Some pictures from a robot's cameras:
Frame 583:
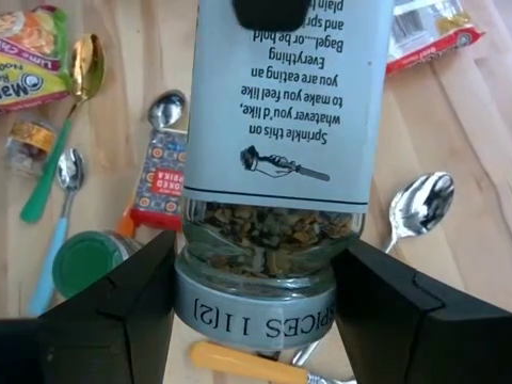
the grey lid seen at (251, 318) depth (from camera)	7.8 centimetres
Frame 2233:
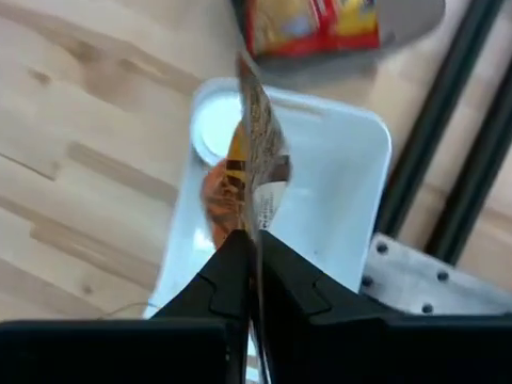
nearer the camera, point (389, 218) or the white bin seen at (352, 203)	the white bin seen at (352, 203)
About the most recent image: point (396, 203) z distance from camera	30.7 centimetres
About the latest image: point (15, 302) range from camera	30.4 centimetres
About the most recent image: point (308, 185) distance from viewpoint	31.7 centimetres
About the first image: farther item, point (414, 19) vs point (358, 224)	point (414, 19)
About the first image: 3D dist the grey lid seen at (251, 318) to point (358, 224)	3.3 centimetres
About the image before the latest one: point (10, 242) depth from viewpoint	31.2 centimetres
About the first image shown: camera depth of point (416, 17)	33.3 centimetres
